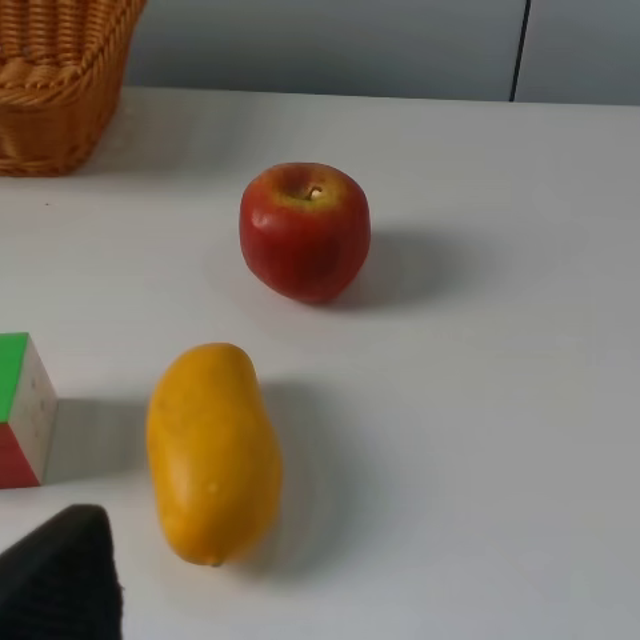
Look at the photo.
the mango L/R of the fingertips ... Left
the cube distance (gripper tips) ... 30.5 centimetres
forward gap from the fingertips along the approach axis to the apple ... 33.6 centimetres
